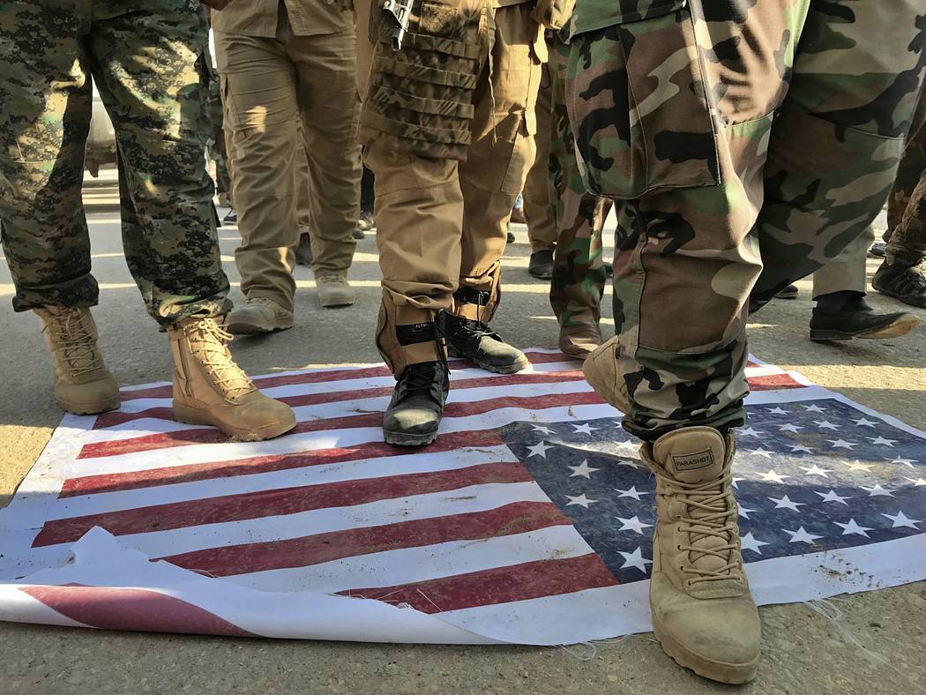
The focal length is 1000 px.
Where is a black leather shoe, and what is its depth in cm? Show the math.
Location: (859, 325)
Opposite edges: (810, 325), (919, 323)
Size in pixels = √((919 - 810)² + (325 - 323)²) = 109 px
Actual size ≈ 25.0 cm
Depth = focal length × actual size / size in pixels = 1000 × 25.0 / 109 = 229.4 cm
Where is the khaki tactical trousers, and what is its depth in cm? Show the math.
Location: (274, 153)
Opposite edges: (285, 22), (291, 309)
Size in pixels = √((291 - 285)² + (309 - 22)²) = 287 px
Actual size ≈ 71.3 cm
Depth = focal length × actual size / size in pixels = 1000 × 71.3 / 287 = 248.4 cm
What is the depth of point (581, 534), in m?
1.548
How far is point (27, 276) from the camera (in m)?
1.871
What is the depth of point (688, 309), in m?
1.352
